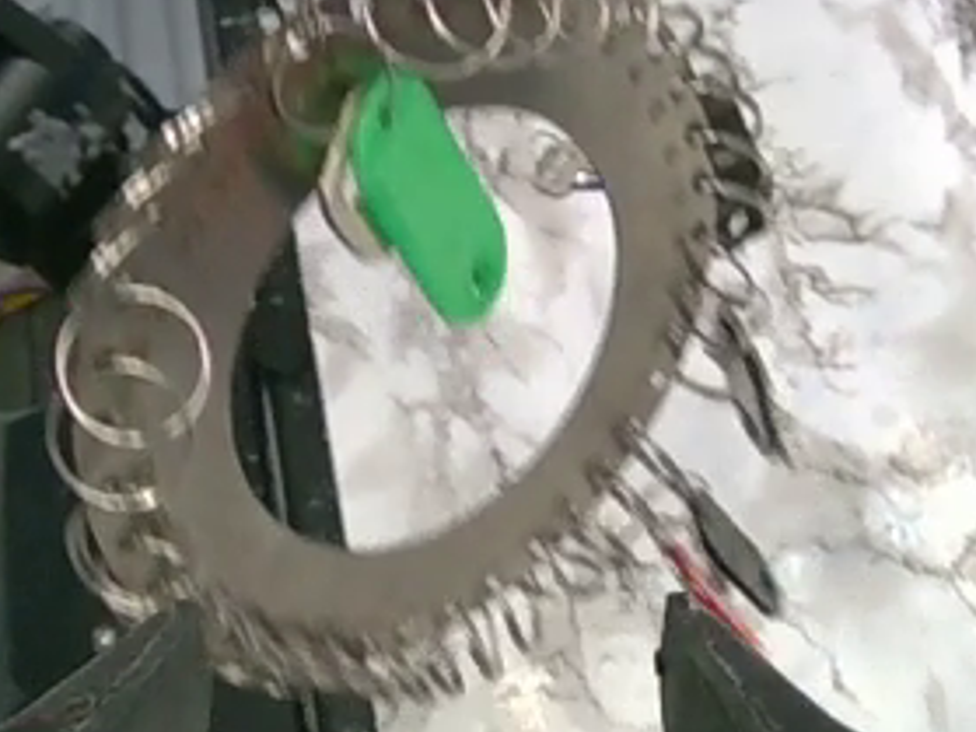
1. How big is the green key at [428, 208] along its longest side, in millimetres?
Estimated 41 mm.
2. Where along the depth axis is the green key at [428, 208], counting from the camera, in millimetres?
The camera is 204 mm from the green key at [428, 208].
